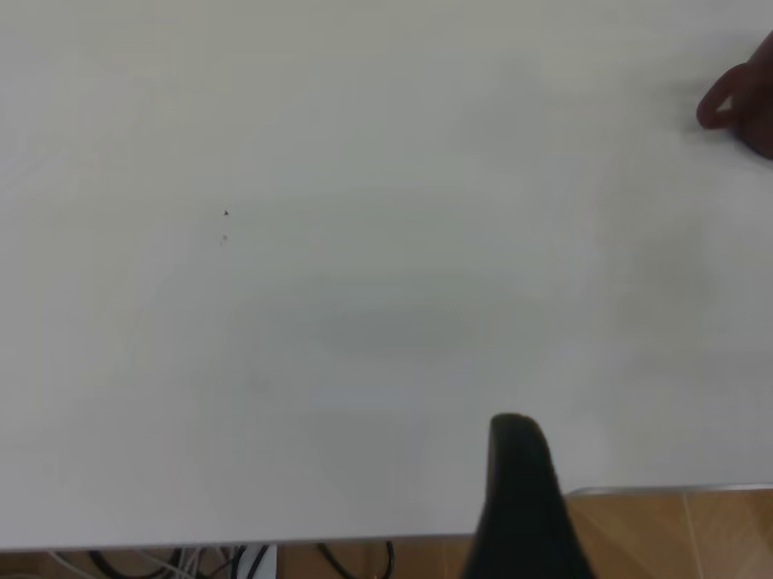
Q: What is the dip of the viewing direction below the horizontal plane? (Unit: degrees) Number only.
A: 65
